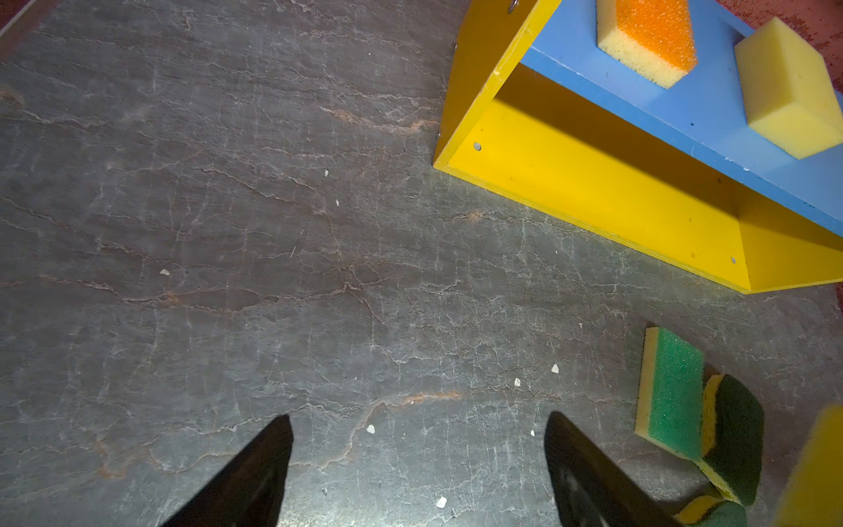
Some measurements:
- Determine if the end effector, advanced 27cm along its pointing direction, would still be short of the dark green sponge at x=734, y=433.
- No.
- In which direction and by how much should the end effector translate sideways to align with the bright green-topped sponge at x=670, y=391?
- Right 27.6cm.
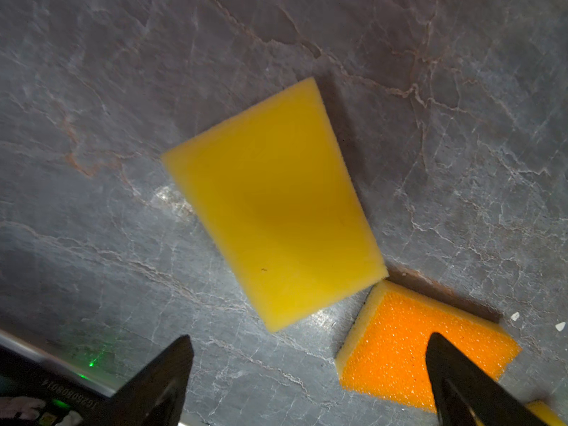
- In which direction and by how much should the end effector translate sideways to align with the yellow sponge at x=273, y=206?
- Left 1.5cm.
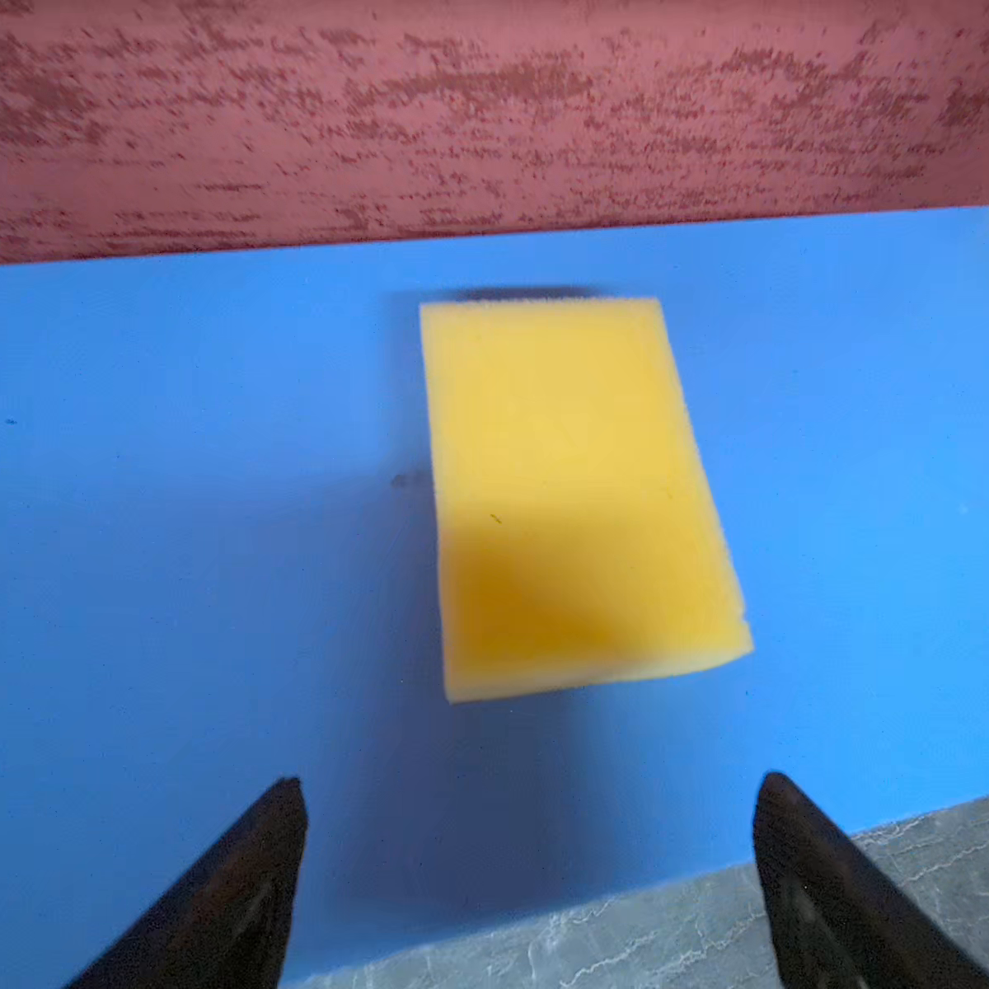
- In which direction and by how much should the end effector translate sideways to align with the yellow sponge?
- Right 1.4cm.
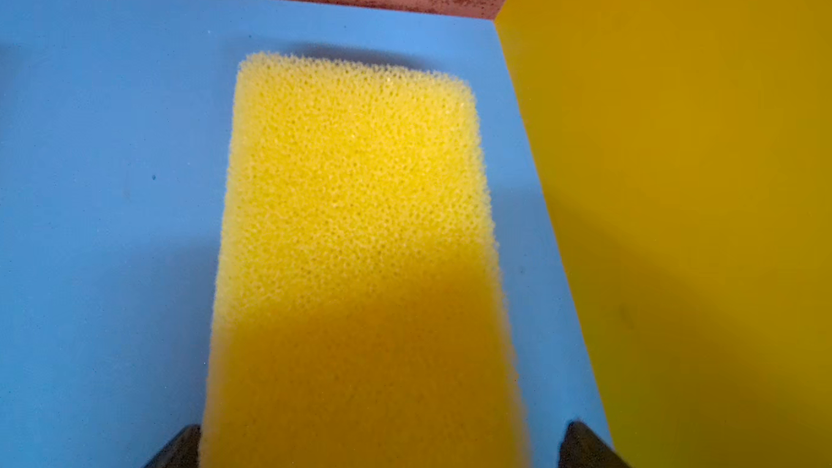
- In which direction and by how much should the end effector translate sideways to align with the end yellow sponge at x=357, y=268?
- Left 0.4cm.
